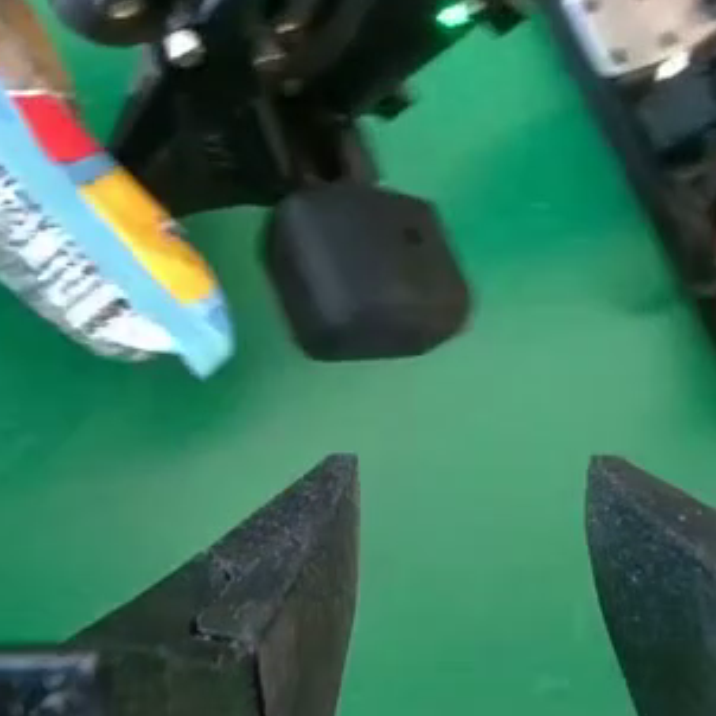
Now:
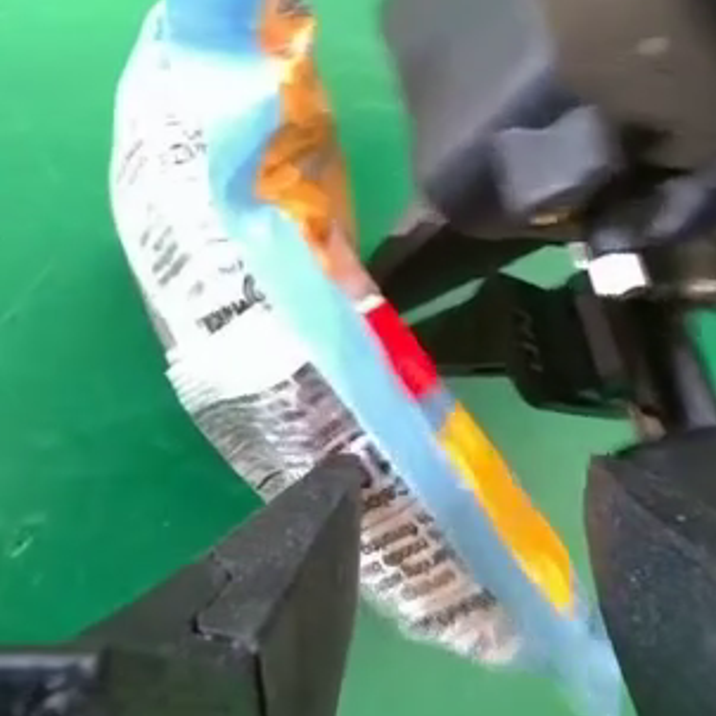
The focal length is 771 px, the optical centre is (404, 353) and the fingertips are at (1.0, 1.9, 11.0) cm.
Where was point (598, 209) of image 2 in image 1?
[165, 4]
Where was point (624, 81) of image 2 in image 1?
out of view
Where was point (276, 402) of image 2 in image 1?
out of view
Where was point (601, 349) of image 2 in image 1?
[277, 151]
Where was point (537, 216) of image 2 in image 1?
[114, 11]
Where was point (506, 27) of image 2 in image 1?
out of view
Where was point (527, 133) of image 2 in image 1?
out of view
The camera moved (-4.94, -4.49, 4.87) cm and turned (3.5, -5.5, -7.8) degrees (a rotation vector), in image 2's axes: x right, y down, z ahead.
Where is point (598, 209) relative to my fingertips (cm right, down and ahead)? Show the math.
In image 1: (165, 4)
Lens distortion: small
With the camera's turn undone = (165, 4) rotated by (-3.5, 5.5, 7.8) degrees = (292, 43)
Disparity in x = 292 - 598 = -306 px
Pixels from centre = 292 - 404 = -112 px
Depth = (focal length * move right - pixels from centre * move ahead) / disparity = (771 * (-4.94) - (-112) * 4.87) / (-306) = (-3808.74 - (-545.44)) / (-306) = -3263.3 / (-306) = 10.7 cm
Right of the camera = (x - centre x) * depth / focal length = (598 - 404) * 10.7 / 771 = 2.7 cm
Down from the camera = (y - centre y) * depth / focal length = (209 - 353) * 10.7 / 771 = -2.0 cm
Offset = (right, down, depth) - fingertips = (2.7, -2.0, 10.7) - (1.0, 1.9, 11.0) = (1.7, -3.9, -0.3) cm
Would the fingertips close on that exact spot? no
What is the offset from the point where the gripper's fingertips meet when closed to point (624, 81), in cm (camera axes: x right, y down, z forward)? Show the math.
In image 1: out of view, so can't triangulate
Estimated depth ≈ 10.8 cm
Right of the camera = (x - centre x) * depth / focal length = (624 - 404) * 10.8 / 771 = 3.1 cm
Down from the camera = (y - centre y) * depth / focal length = (81 - 353) * 10.8 / 771 = -3.8 cm
Offset = (right, down, depth) - fingertips = (3.1, -3.8, 10.8) - (1.0, 1.9, 11.0) = (2.1, -5.7, -0.2) cm
Would the fingertips close on that exact spot? no
